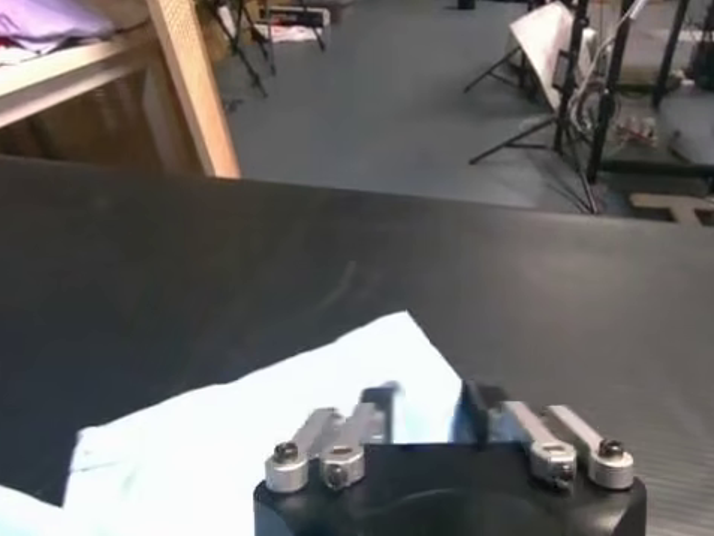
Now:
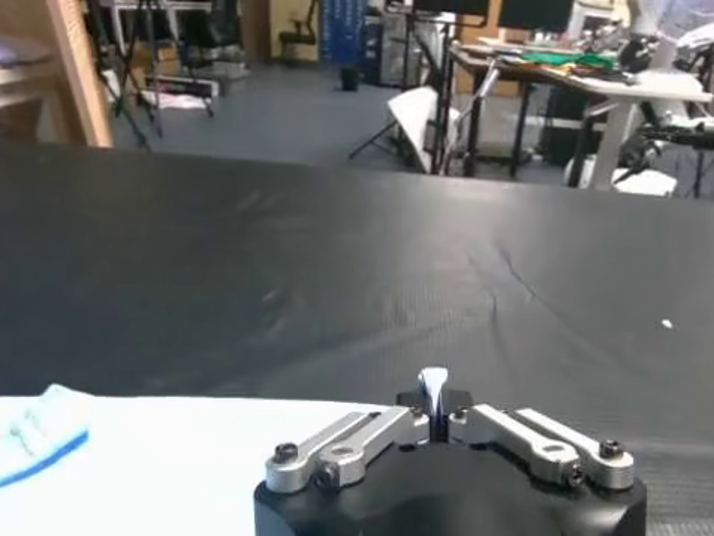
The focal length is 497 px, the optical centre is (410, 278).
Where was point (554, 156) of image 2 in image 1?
[710, 80]
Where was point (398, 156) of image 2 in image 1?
[520, 88]
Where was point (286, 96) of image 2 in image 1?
[398, 20]
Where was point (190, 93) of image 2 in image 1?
[302, 24]
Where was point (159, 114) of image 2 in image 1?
[272, 49]
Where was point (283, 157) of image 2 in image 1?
[395, 93]
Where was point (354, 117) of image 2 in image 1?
[471, 41]
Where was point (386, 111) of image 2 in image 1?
[509, 34]
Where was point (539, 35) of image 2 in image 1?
out of view
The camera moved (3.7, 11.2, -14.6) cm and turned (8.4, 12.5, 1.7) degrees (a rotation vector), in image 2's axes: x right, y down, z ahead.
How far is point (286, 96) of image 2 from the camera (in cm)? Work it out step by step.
Same point in image 1: (398, 20)
Lens distortion: small
With the camera's turn undone = (398, 20) rotated by (-8.4, -12.5, -1.7) degrees = (285, 103)
Shift in y = 103 - 96 = 7 px, too small to triangulate
Estimated depth ≈ 472.2 cm
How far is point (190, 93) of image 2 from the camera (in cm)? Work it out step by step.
Same point in image 1: (302, 24)
Lens distortion: small
With the camera's turn undone = (302, 24) rotated by (-8.4, -12.5, -1.7) degrees = (185, 100)
Shift in y = 100 - 93 = 7 px, too small to triangulate
Estimated depth ≈ 430.3 cm
